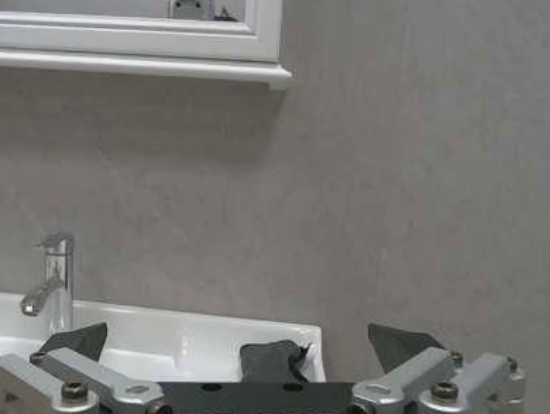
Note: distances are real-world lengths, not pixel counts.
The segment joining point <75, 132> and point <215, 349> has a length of 406 millimetres.
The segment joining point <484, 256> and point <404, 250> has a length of 118 millimetres.
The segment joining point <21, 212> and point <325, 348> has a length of 538 millimetres.
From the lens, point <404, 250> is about 874 millimetres away.
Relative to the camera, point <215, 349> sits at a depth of 846 millimetres.
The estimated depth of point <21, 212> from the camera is 861 millimetres.
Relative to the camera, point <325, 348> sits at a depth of 893 millimetres.
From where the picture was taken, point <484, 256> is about 872 millimetres away.
